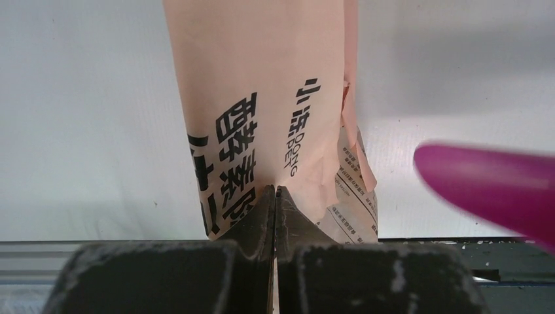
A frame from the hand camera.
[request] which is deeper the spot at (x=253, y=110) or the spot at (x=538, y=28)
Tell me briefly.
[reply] The spot at (x=538, y=28), by depth.
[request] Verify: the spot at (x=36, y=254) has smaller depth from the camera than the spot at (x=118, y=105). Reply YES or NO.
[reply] NO
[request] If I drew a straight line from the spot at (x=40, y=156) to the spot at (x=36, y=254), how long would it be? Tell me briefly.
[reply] My estimate is 5.6 inches.
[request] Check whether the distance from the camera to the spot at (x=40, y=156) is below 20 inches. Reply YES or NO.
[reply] YES
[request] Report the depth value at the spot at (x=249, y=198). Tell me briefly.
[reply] About 5.0 inches.
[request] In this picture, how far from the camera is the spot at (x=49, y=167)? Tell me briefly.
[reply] It's 12.1 inches away.
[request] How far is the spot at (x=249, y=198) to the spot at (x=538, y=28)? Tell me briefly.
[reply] They're about 11.0 inches apart.
